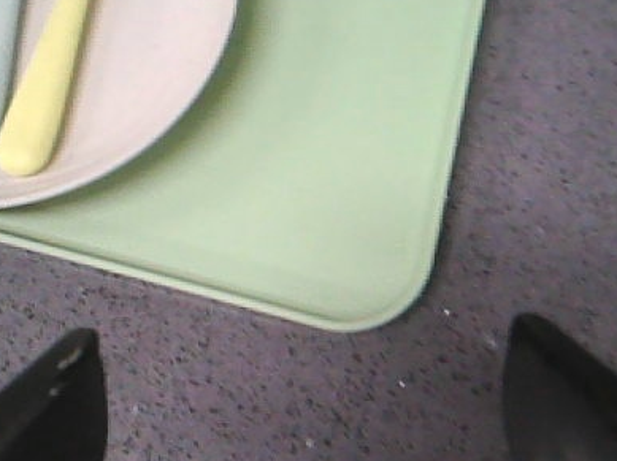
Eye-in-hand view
How far into the scene is the point at (490, 220), counting from the camera?
1) 8 inches
2) 5 inches
3) 12 inches
4) 19 inches
3)
So how far away from us is the point at (160, 209) in this picture?
1) 12 inches
2) 23 inches
1)
What's the distance to the point at (124, 122) from the camera position?
1) 6 inches
2) 3 inches
3) 12 inches
3)
How far is the point at (368, 49) from me, looking through this camera?
1) 13 inches
2) 7 inches
1)
